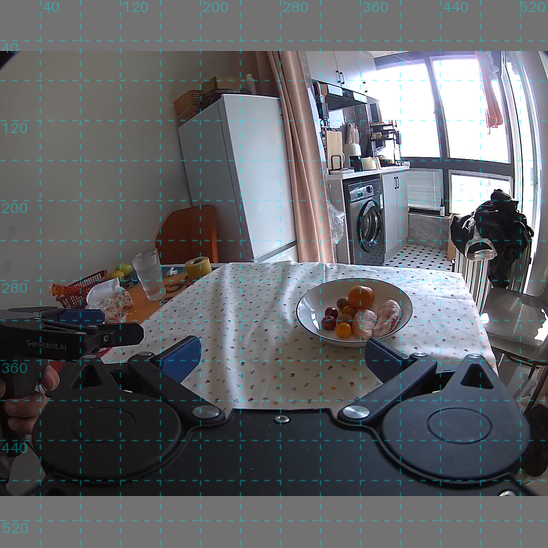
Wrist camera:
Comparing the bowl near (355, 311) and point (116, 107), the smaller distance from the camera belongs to the bowl near (355, 311).
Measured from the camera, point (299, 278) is 25.3 in away.
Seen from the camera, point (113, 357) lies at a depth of 16.9 in.
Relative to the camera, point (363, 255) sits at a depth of 78.8 in.
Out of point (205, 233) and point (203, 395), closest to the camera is point (203, 395).
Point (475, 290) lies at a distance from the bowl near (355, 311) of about 43.0 in.
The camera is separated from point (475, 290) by 42.0 in.
